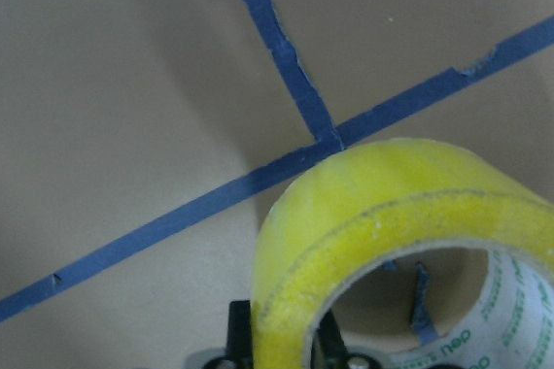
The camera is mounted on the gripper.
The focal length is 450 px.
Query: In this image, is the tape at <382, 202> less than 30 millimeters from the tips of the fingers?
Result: No
